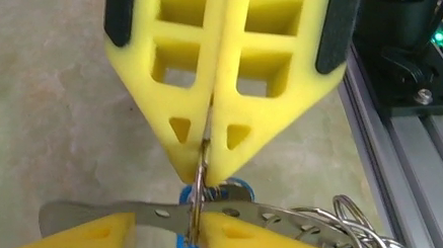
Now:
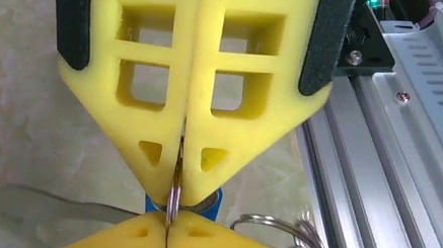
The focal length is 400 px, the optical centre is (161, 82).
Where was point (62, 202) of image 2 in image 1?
hidden
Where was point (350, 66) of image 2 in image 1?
[419, 105]
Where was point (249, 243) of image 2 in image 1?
on the gripper
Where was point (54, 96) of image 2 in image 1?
[120, 143]
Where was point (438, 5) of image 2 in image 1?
out of view
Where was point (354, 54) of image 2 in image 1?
[422, 92]
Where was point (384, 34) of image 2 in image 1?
out of view
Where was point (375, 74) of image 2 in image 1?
out of view
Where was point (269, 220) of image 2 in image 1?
out of view
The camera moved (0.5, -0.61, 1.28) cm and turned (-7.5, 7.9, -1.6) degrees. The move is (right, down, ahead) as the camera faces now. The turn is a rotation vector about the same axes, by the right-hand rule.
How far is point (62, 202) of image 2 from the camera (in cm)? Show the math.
In image 1: hidden, so can't triangulate
Depth by eye: about 28.0 cm
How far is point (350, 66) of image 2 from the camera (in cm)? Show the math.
In image 1: (419, 105)
Lens distortion: small
With the camera's turn undone = (419, 105) rotated by (7.5, -7.9, 1.6) degrees = (347, 59)
Shift in y = 59 - 66 = -7 px, too small to triangulate
Depth by eye: about 34.1 cm
